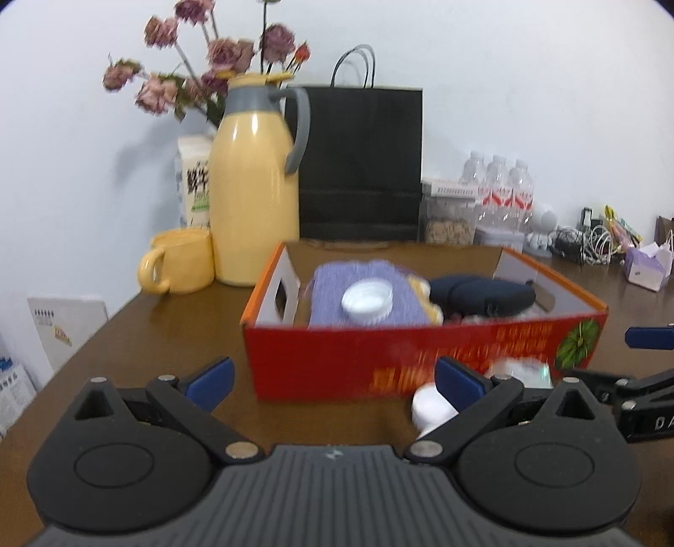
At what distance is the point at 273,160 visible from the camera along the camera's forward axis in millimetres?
399

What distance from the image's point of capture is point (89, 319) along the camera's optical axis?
0.729 metres

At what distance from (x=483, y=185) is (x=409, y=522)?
2.336 feet

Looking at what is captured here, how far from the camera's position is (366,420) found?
0.211m

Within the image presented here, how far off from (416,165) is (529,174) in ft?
1.198

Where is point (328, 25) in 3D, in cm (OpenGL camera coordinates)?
(-1.6, 55.6, -51.8)

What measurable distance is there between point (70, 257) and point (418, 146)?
0.946 metres

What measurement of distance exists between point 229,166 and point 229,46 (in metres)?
0.202

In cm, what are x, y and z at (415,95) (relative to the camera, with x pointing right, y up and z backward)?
(14.2, 33.2, -48.1)

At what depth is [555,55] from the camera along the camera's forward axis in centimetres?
52.1

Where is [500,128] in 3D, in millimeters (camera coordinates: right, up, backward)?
(391, 361, -609)

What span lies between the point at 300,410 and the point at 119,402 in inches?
6.56

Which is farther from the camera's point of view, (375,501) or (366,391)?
(366,391)

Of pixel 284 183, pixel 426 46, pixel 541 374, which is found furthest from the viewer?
pixel 426 46

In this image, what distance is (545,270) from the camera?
1.054 ft

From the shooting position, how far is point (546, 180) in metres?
0.653

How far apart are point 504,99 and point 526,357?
66.2 cm

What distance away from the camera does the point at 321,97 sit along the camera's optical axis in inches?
19.62

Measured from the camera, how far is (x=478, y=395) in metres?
0.097

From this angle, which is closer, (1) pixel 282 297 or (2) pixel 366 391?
(2) pixel 366 391

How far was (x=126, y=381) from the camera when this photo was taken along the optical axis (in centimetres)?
23.1

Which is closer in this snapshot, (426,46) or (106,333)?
(106,333)

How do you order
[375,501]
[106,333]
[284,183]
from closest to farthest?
1. [375,501]
2. [106,333]
3. [284,183]
